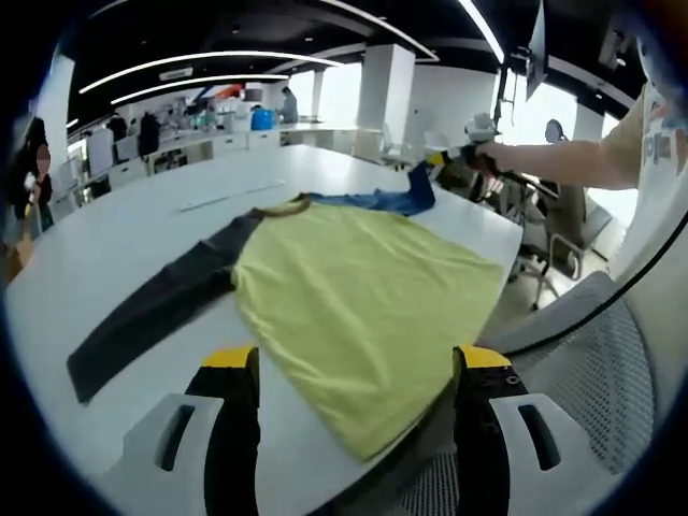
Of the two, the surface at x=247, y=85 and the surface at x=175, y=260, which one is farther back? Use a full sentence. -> In terms of distance to the camera, between the surface at x=247, y=85 and the surface at x=175, y=260 the larger belongs to the surface at x=247, y=85.
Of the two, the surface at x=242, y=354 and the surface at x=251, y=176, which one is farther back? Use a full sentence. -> In terms of distance to the camera, between the surface at x=242, y=354 and the surface at x=251, y=176 the larger belongs to the surface at x=251, y=176.
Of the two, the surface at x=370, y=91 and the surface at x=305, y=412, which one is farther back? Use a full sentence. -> In terms of distance to the camera, between the surface at x=370, y=91 and the surface at x=305, y=412 the larger belongs to the surface at x=370, y=91.
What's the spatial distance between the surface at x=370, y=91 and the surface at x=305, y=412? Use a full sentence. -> The direct distance between the surface at x=370, y=91 and the surface at x=305, y=412 works out to 464.6 centimeters.
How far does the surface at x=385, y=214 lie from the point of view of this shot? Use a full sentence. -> In camera coordinates, the surface at x=385, y=214 has a depth of 45.1 centimeters.
